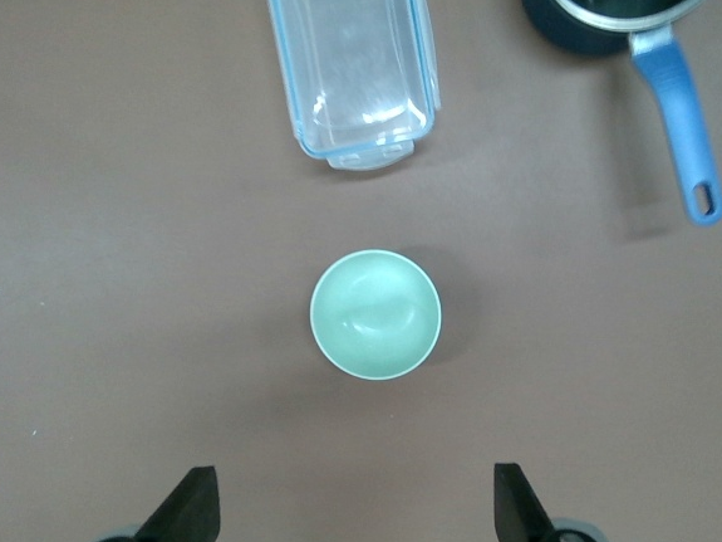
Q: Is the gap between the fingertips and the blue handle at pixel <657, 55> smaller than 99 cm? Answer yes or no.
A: yes
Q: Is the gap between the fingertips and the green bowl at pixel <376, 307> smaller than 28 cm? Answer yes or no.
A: no
